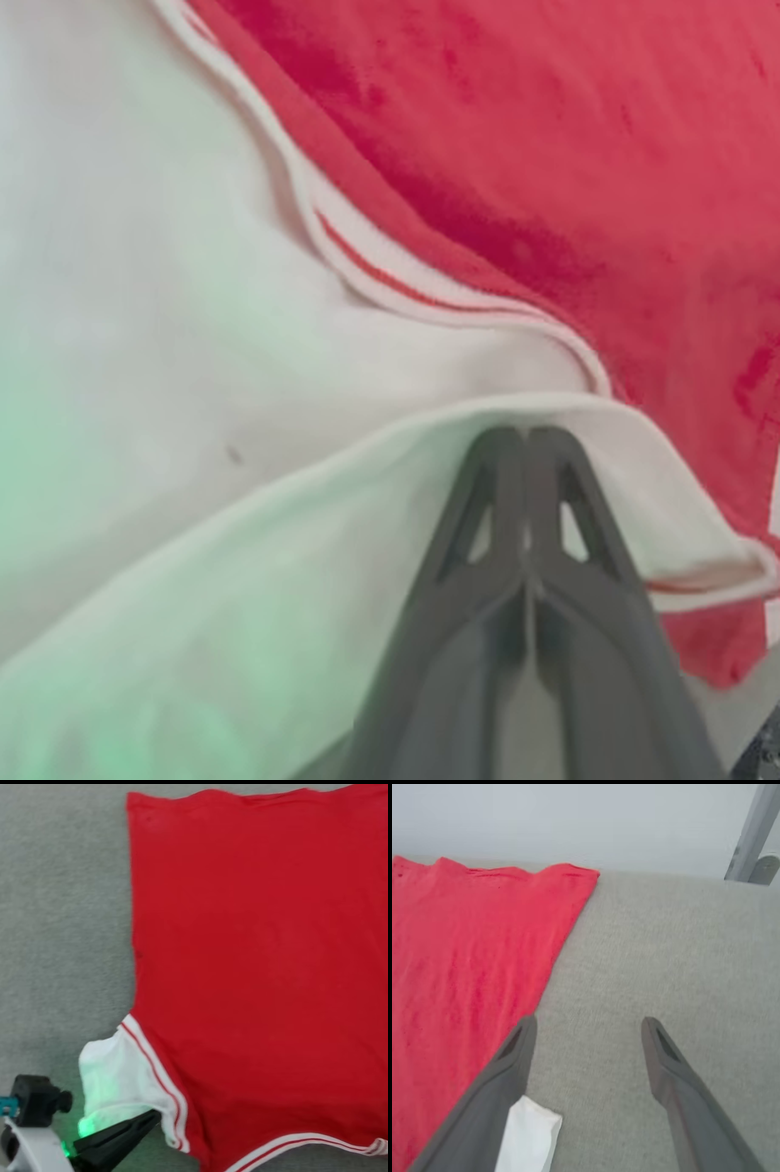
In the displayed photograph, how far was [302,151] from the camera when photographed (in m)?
0.126

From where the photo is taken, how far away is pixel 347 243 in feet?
0.408

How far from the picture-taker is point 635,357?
16.7cm

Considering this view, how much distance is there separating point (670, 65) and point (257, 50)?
11.5cm

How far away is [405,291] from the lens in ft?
0.412

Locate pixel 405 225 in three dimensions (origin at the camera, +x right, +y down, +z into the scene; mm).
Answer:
(2, -26, 133)

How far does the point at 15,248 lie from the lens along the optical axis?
108mm

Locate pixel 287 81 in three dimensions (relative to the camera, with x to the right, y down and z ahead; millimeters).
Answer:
(-15, -46, 127)

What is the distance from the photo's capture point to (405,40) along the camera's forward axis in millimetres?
146

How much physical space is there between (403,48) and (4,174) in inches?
2.75

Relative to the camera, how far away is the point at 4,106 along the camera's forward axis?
109mm

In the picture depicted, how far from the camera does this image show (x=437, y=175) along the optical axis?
0.473ft

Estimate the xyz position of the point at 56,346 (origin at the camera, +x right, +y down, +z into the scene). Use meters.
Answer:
(-0.039, -0.005, 0.107)

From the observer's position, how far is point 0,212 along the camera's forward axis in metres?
0.108
